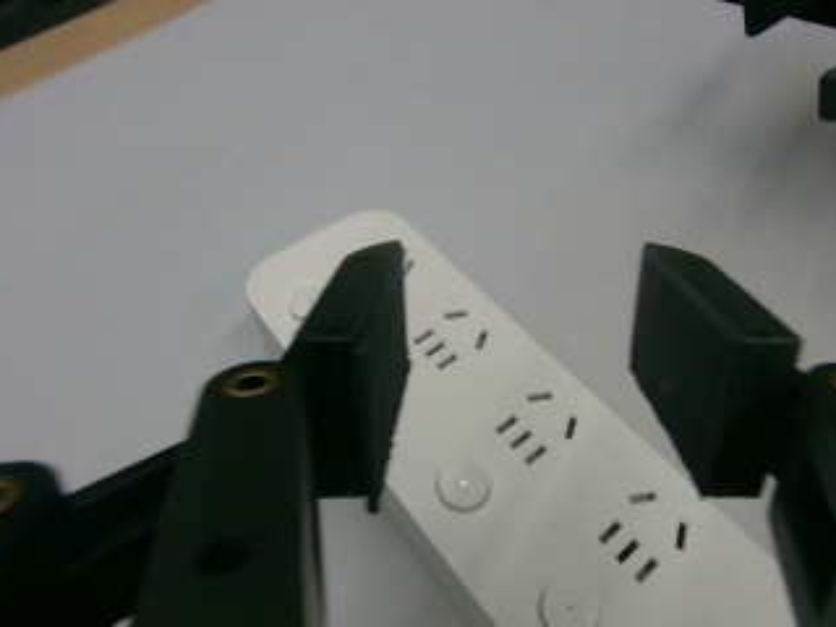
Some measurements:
estimated depth of the power strip at (x=565, y=531): 15 cm.
